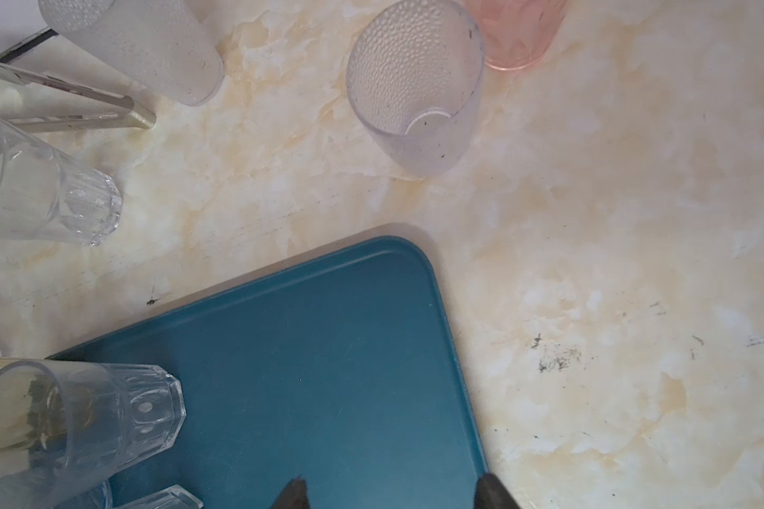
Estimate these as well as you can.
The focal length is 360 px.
Could the gripper sweep through the whole left half of the photo and hit the frosted tumbler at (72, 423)? Format: JSON
Answer:
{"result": "yes"}
After exchanging the two side halves of this picture, would the left half contain the frosted tumbler? Format: JSON
Answer:
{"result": "no"}
